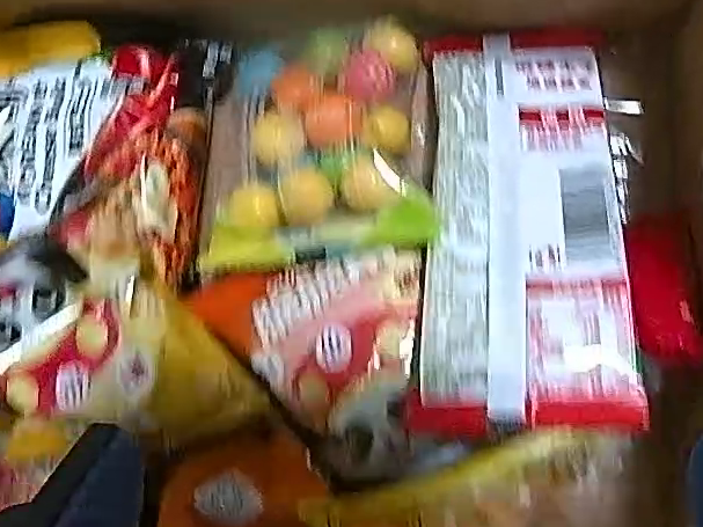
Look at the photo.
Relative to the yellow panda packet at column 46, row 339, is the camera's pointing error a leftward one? No.
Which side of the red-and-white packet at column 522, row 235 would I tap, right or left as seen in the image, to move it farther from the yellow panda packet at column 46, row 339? Left.
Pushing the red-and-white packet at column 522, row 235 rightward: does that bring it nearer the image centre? No.
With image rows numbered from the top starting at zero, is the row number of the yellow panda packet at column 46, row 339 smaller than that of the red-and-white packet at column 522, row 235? No.
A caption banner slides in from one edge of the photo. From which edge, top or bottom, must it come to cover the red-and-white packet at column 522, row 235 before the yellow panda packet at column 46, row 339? Top.
